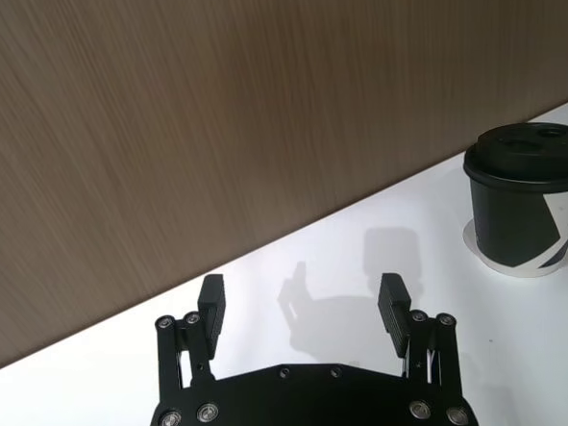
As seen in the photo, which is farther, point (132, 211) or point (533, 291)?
point (132, 211)

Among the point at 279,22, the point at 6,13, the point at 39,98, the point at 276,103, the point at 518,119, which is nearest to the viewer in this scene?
the point at 6,13

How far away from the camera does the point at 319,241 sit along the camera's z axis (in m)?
0.391

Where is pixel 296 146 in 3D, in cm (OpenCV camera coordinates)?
(1.3, -6.9, 39.6)

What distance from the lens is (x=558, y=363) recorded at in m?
0.231

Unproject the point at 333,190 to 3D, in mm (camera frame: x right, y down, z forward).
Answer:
(58, -26, 440)

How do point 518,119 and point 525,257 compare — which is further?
point 518,119

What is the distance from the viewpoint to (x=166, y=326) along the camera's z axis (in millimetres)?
147

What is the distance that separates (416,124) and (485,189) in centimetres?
21.0

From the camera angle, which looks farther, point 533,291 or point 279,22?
point 279,22

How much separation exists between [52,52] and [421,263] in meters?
0.337

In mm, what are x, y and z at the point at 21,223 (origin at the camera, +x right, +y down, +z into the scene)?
(-216, 9, 310)

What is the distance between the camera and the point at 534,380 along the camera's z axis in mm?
225

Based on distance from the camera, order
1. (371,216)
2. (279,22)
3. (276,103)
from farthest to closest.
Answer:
(371,216) > (276,103) > (279,22)

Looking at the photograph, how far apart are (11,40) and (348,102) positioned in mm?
294

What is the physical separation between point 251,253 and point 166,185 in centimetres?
11.0

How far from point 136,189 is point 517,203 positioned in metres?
0.306

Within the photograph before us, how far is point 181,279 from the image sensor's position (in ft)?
1.305

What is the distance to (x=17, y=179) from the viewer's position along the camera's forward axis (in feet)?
0.971

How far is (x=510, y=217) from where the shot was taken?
26.9 cm

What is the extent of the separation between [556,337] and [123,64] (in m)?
0.369

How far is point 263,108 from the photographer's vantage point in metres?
0.362

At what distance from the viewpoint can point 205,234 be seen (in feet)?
1.278
